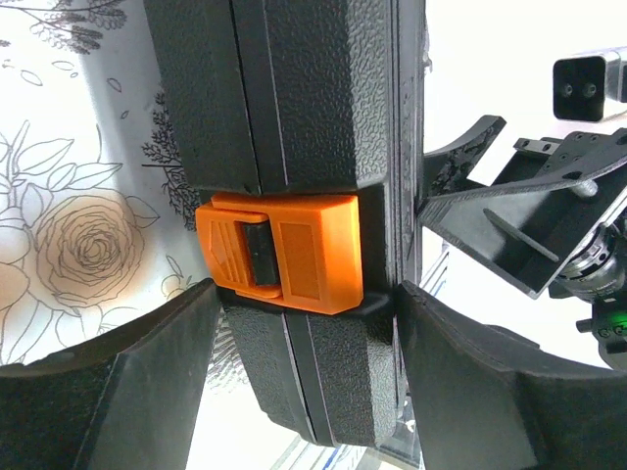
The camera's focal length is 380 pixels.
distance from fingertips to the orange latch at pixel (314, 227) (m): 0.042
